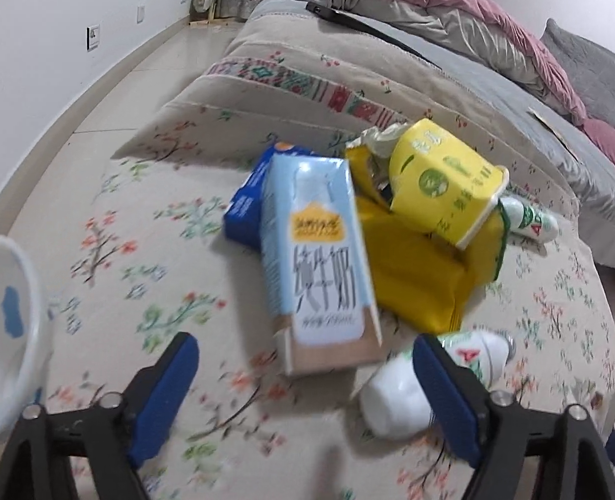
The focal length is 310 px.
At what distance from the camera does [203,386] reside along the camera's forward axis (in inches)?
5.55

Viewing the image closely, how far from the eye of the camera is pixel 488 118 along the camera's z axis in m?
0.279

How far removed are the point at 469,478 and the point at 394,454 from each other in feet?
0.196

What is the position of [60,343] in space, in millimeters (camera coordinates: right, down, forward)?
(-144, 54, 128)

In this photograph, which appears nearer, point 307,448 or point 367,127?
point 307,448

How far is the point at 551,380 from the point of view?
7.35 inches

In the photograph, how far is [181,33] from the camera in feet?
5.349

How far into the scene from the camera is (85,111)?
2.544ft

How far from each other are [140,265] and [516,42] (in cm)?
140.2

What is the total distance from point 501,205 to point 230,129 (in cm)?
20.9

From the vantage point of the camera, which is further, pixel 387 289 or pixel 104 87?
pixel 104 87

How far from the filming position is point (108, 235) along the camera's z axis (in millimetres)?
180

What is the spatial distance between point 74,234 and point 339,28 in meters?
0.627

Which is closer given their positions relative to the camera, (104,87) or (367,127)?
(367,127)

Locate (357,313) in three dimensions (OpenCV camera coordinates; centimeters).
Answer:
(2.4, 3.0, 14.3)

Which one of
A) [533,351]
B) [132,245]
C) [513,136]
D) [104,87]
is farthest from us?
[104,87]

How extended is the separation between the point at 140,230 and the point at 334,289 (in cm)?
13.9

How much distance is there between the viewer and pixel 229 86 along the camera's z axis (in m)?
0.213

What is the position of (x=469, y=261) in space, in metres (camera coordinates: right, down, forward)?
(0.114, 0.008, 0.194)

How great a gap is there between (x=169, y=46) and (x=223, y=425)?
196.4cm

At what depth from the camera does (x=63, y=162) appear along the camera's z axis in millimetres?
640

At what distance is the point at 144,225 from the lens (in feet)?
0.632

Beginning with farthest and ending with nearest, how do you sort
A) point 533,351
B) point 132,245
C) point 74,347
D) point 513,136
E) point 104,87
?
point 104,87 → point 513,136 → point 533,351 → point 132,245 → point 74,347
